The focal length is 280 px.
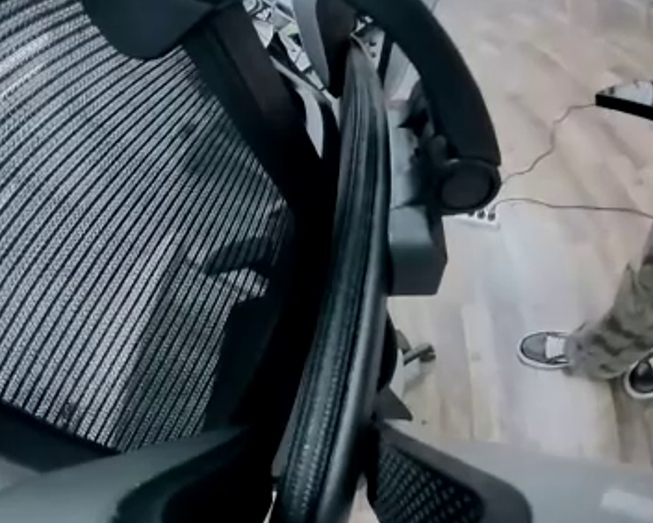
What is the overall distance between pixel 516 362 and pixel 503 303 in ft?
0.646

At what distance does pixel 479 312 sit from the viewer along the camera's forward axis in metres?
0.855

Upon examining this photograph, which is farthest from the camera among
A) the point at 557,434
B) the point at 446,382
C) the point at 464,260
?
the point at 464,260

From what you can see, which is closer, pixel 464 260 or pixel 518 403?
pixel 518 403

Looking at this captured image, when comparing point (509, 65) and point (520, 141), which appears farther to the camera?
point (509, 65)

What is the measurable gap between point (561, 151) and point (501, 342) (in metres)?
0.813

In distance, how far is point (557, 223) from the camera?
2.668 feet

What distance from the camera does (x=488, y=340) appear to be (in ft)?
2.596

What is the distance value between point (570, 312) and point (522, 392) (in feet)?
0.911

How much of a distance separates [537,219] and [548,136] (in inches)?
17.34

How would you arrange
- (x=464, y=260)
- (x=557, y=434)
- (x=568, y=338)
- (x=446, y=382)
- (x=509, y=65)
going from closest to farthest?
(x=557, y=434), (x=568, y=338), (x=446, y=382), (x=464, y=260), (x=509, y=65)

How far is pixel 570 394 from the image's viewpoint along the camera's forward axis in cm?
57.0

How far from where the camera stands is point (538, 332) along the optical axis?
2.308ft

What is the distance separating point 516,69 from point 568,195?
0.964 metres

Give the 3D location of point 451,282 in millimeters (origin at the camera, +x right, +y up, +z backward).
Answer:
(454, -72, -967)

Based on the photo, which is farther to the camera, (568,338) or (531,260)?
(531,260)

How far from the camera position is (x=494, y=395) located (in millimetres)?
696

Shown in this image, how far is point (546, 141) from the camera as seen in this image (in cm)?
97.0

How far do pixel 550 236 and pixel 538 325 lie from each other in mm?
317

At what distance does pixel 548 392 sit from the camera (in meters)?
0.610

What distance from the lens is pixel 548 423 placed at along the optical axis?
0.565m

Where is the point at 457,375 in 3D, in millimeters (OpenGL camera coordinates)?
(418, -355, -797)

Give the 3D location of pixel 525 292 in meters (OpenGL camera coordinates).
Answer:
(0.638, -0.085, -0.788)
